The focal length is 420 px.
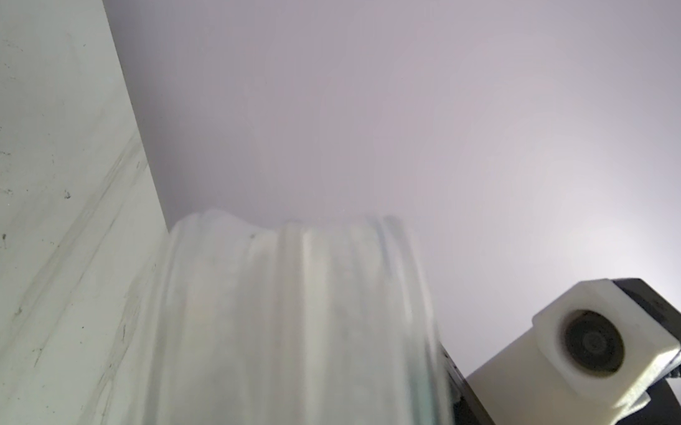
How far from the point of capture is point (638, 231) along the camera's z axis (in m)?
0.697

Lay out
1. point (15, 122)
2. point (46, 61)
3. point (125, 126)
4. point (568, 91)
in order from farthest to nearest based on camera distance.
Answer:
point (568, 91) > point (125, 126) > point (46, 61) > point (15, 122)

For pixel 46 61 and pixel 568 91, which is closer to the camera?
pixel 46 61

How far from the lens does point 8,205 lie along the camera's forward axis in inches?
14.15

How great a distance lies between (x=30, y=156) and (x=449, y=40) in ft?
1.833

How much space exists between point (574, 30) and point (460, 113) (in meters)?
0.184

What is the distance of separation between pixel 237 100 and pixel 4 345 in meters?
0.446

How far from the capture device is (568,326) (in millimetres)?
162

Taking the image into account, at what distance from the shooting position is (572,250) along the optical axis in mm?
708

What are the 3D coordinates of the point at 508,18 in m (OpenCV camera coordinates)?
(0.239, -0.262, 0.627)

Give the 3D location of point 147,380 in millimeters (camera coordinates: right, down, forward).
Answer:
(-35, 29, 74)

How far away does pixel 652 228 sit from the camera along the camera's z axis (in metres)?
0.695

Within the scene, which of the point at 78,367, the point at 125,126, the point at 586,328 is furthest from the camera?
the point at 125,126

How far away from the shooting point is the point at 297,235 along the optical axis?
0.094 metres

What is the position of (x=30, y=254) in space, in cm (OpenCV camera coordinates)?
(-29.4, 3.7, 37.4)

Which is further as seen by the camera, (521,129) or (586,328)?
(521,129)

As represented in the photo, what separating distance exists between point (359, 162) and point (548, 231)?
31.8cm

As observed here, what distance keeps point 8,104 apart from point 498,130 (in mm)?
629

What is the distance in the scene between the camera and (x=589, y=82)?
25.38 inches

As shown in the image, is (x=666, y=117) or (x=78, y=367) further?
(x=666, y=117)

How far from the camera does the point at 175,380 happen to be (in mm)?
74

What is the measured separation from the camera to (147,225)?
0.591 meters

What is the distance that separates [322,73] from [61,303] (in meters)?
0.457
